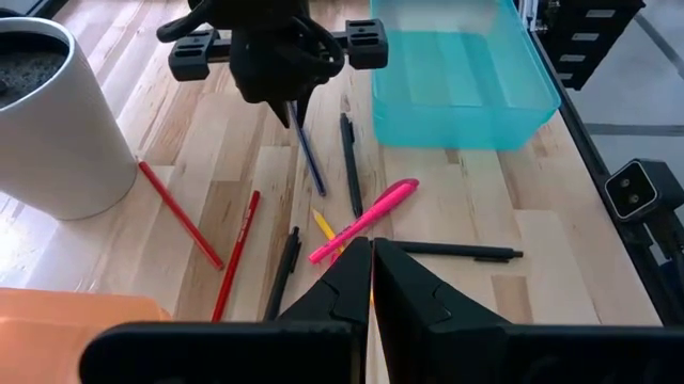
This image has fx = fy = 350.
Only counting the approach direction, the pink pen at column 400, row 191 is forward of the fingertip plane by 225mm.
The side offset from the fingertips to the long dark pen at column 345, row 124 works out to 10mm to the left.
With respect to the gripper tips, the lateral displacement of the pink pen at column 400, row 191 is 44mm to the right.
Counting only the direction the gripper points, the long dark pen at column 345, row 124 is ahead of the jaw tips by 307mm.
